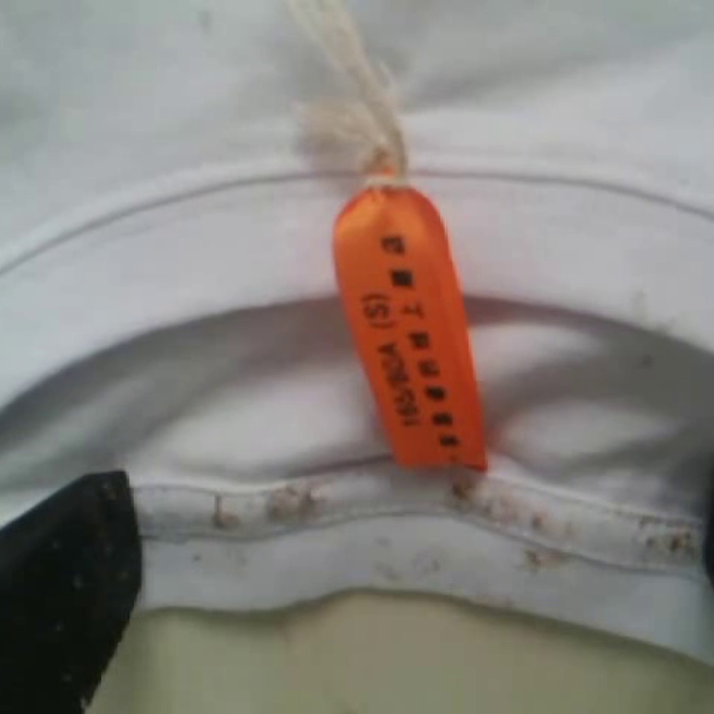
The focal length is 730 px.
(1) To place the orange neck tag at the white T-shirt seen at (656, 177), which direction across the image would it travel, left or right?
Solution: Right.
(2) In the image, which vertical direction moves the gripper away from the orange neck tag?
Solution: Down.
